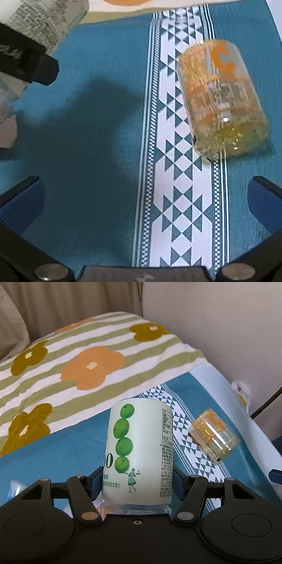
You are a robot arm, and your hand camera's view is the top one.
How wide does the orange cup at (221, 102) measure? approx. 5.5 centimeters
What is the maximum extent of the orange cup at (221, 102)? approx. 9.6 centimeters
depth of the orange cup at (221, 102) approx. 22.0 centimeters
